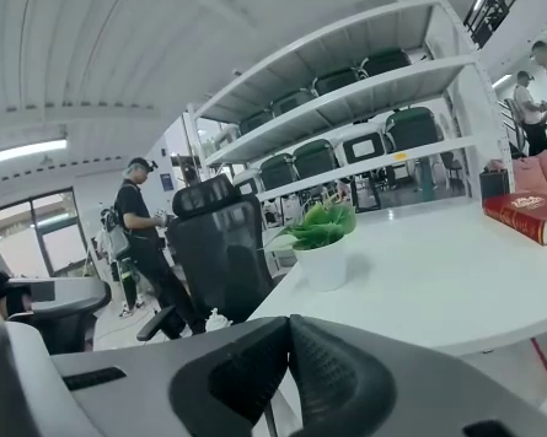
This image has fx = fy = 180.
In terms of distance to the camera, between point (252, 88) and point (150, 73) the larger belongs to point (150, 73).
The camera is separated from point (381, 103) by 113 centimeters.
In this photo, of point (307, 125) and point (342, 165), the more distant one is point (307, 125).
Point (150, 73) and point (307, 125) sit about 211 centimeters from each other.
